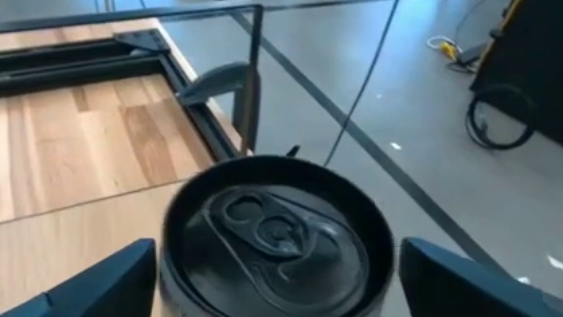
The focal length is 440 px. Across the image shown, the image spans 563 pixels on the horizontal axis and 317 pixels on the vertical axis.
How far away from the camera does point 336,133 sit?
6.462 feet

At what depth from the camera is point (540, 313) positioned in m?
0.07

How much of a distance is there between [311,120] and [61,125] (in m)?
1.64

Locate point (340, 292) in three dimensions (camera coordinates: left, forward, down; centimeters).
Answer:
(-1.3, 9.4, 2.9)

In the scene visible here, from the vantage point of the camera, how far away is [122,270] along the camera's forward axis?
0.08 m

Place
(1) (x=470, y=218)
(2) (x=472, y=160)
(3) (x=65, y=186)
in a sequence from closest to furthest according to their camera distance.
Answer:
(3) (x=65, y=186)
(1) (x=470, y=218)
(2) (x=472, y=160)

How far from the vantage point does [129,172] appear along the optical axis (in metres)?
0.40

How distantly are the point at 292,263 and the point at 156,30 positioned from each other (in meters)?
0.55

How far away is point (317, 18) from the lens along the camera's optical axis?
2970mm

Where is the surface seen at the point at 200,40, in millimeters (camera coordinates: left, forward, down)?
(474, 2527, -682)

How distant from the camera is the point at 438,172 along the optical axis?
184.7cm

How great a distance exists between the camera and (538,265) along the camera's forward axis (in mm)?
1529

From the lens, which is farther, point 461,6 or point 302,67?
point 461,6

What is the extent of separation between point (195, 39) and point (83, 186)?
2299 mm

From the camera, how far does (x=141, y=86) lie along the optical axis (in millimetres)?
510

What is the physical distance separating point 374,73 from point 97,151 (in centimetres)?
221.5

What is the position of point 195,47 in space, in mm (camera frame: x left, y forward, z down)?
(492, 2458, -627)

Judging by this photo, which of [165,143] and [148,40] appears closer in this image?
[165,143]

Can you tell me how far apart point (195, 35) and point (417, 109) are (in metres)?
1.32

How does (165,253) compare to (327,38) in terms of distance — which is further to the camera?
(327,38)

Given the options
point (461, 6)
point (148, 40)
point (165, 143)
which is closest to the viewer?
point (165, 143)

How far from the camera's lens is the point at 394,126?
207.4cm

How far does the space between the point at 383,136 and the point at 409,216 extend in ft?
1.63
